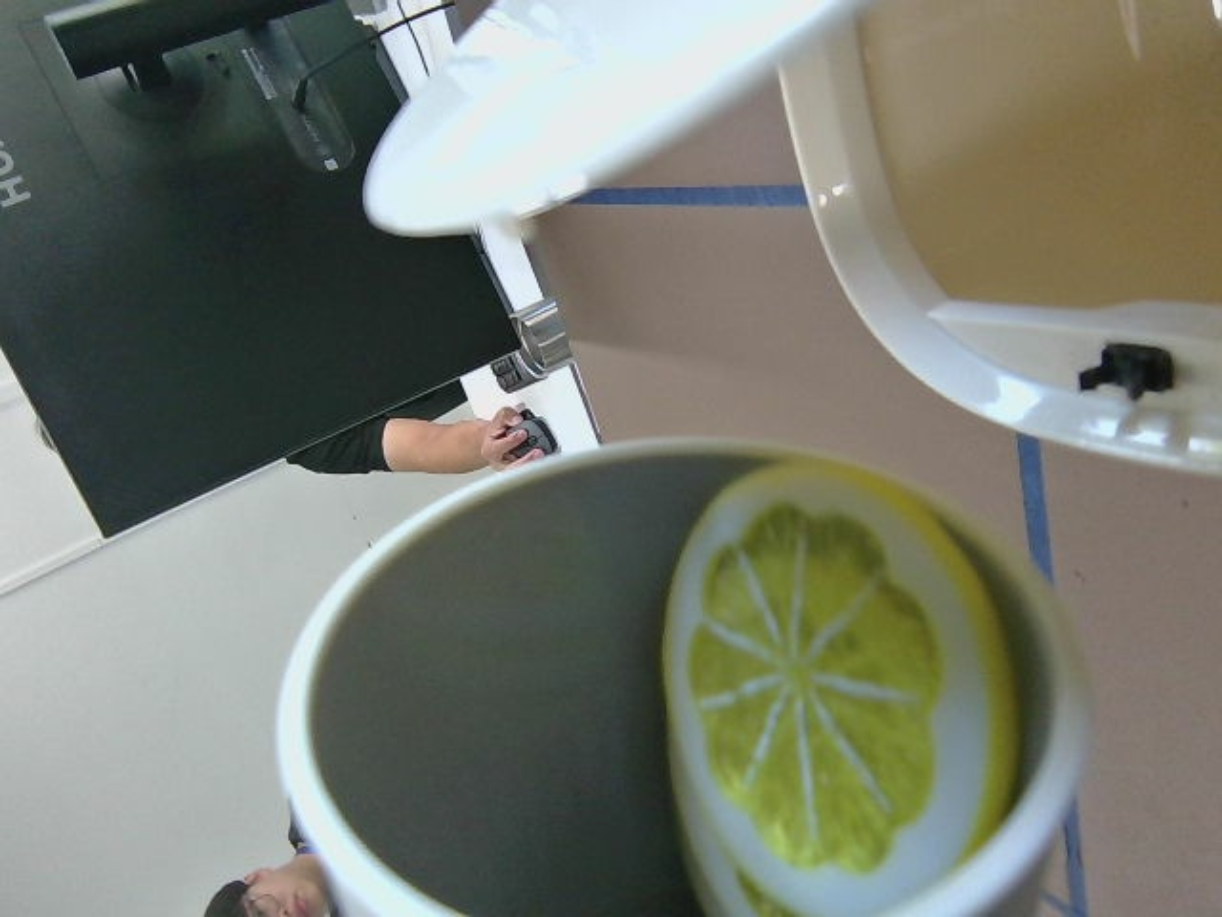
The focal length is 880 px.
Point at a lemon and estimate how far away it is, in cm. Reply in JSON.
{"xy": [842, 679], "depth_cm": 10.7}
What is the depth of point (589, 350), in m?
0.664
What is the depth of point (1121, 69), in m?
0.226
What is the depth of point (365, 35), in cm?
67.3
